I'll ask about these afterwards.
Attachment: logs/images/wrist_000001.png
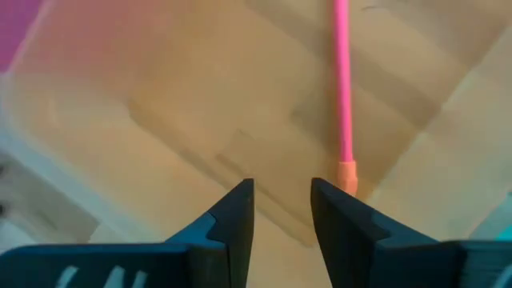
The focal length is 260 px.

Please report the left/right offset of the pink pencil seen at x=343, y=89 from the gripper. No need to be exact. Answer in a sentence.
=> The lateral shift required before the jaws line up with the pink pencil seen at x=343, y=89 is 4 centimeters to the right.
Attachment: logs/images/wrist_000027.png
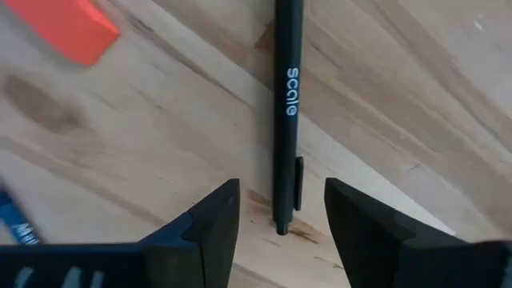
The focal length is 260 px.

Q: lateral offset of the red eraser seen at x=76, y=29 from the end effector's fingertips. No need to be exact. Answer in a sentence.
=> The lateral move that lines the hand up with the red eraser seen at x=76, y=29 is 8 centimeters to the left.
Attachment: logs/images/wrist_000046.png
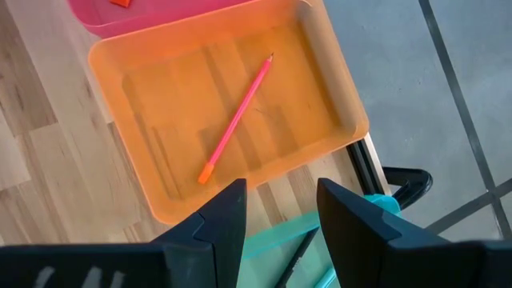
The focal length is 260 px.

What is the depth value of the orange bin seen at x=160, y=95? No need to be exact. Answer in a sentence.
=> The camera sees the orange bin seen at x=160, y=95 at a depth of 31 centimeters.
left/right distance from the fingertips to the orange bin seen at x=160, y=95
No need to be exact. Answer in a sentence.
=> The sideways correction needed to align the end effector with the orange bin seen at x=160, y=95 is 13 centimeters to the left.
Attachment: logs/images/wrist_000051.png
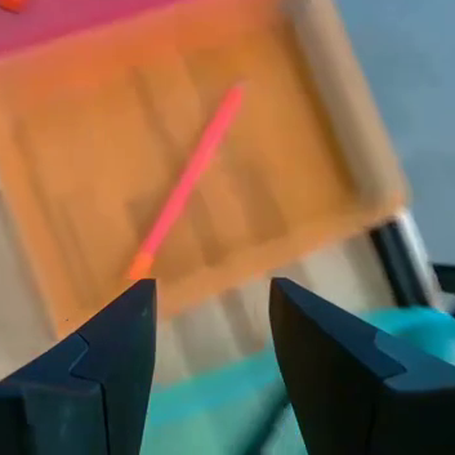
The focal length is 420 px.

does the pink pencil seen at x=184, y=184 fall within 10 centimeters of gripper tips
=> No.
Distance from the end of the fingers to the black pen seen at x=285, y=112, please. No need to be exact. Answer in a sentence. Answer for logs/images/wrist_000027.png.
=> The distance from the fingertips to the black pen seen at x=285, y=112 is 3 centimeters.
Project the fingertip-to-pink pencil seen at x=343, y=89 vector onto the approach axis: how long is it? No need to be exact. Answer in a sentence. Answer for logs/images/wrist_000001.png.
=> For the fingertips to be even with the pink pencil seen at x=343, y=89, the arm must advance 6 centimeters.
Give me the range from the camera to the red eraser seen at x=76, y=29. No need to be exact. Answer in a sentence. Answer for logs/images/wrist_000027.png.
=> The red eraser seen at x=76, y=29 has a depth from the camera of 10 centimeters.
